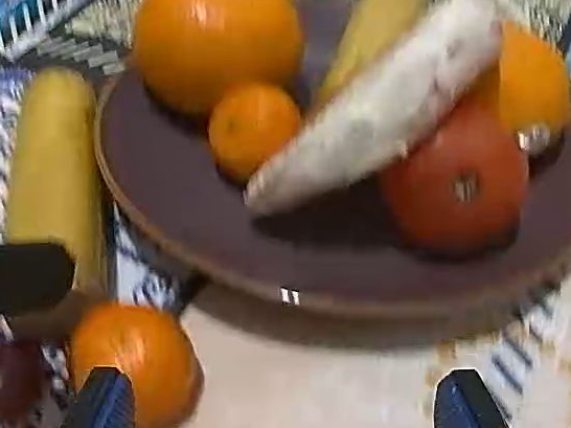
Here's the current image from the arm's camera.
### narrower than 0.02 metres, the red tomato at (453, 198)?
No

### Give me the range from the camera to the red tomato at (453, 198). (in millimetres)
187 millimetres

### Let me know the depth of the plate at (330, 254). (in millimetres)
210 millimetres

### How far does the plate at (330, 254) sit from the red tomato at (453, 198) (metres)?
0.05 metres

